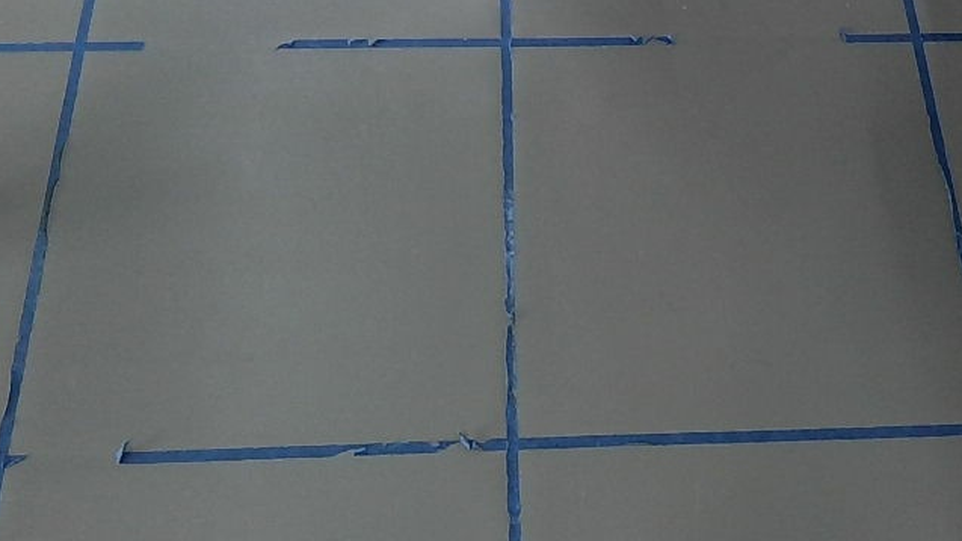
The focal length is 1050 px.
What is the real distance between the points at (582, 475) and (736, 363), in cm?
16.1
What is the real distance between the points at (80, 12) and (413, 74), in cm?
32.1
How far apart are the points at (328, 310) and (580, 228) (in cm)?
22.7
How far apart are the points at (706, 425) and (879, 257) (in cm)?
22.6
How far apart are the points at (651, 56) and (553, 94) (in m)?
0.104
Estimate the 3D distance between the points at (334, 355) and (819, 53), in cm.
54.0
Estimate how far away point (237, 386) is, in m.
0.847
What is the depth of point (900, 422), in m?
0.855
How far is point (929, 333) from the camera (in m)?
0.891
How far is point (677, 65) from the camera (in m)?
0.998
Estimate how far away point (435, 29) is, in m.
0.998
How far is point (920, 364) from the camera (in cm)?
87.9
